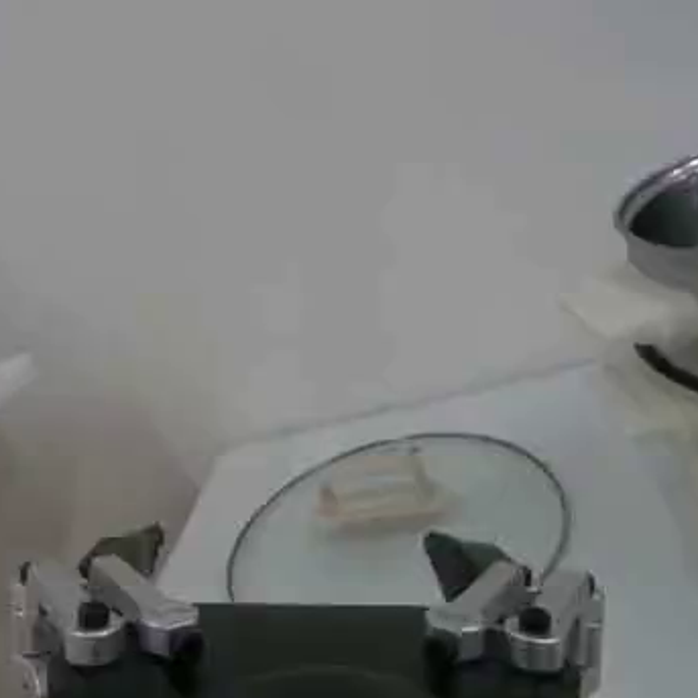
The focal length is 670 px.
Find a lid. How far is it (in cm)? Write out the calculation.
Location: (332, 536)
Edge pixels: (255, 518), (566, 518)
Size in the image = 566 - 255 = 311 px
Physical size ≈ 28.4 cm
Depth = focal length * physical size / size in the image = 670 * 28.4 / 311 = 61.2 cm
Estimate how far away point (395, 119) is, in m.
0.649
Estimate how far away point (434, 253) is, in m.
0.695
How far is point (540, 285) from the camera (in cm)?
68.3
